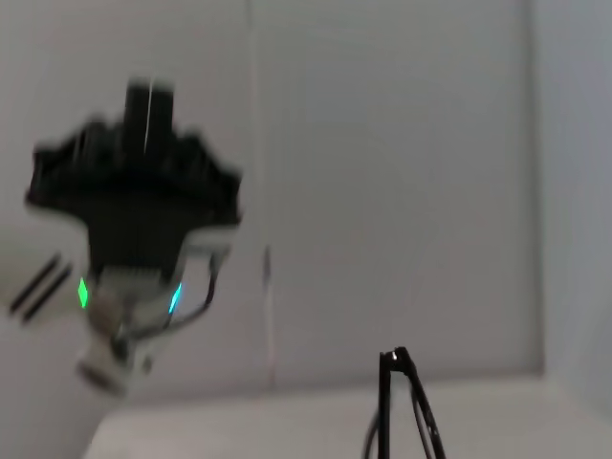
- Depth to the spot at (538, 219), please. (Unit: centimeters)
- roughly 80.3 cm
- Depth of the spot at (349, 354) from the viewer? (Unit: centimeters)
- roughly 81.3 cm
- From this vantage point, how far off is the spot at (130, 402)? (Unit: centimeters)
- roughly 78.8 cm
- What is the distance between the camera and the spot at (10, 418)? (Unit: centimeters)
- roughly 75.7 cm
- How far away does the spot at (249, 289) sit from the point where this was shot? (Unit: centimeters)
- roughly 78.1 cm
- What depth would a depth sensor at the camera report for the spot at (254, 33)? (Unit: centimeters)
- roughly 75.7 cm
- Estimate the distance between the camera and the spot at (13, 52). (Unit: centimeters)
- roughly 69.9 cm
